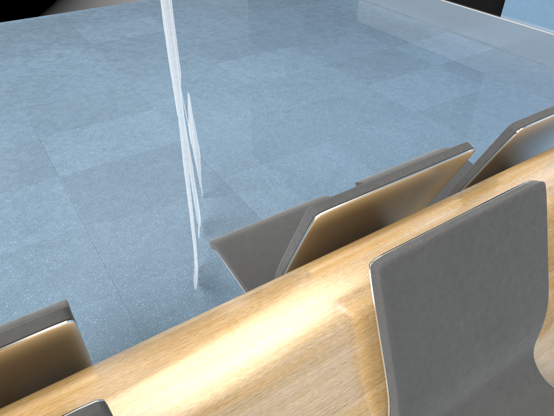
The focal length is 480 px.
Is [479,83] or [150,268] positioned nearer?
[150,268]

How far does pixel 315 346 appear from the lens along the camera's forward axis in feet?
2.90

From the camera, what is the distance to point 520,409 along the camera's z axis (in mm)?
1172

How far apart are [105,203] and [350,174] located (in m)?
1.31

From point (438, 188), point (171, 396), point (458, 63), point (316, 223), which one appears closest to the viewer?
point (171, 396)

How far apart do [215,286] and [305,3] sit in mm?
4198

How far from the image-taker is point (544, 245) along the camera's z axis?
3.57 ft

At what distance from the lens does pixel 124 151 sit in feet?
9.26

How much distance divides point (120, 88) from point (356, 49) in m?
2.01

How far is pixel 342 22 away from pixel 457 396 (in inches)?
170

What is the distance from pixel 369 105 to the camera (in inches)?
131

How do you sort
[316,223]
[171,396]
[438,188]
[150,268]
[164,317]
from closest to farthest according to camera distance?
[171,396] → [316,223] → [438,188] → [164,317] → [150,268]

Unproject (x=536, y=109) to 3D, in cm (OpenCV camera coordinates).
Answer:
(178, -67, 328)

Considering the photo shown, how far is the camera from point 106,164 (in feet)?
8.92

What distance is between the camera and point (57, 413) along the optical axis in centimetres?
73

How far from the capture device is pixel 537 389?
1.21 meters

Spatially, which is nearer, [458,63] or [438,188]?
[438,188]

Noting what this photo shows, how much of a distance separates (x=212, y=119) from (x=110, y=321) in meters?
1.66

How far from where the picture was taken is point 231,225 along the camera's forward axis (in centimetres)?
230

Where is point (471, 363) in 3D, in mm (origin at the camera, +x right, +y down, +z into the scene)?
(420, 335, 1036)

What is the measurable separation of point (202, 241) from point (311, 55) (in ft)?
7.94

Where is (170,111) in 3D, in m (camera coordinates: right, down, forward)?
(-0.72, -0.65, 3.23)

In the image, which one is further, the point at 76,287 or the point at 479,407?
the point at 76,287
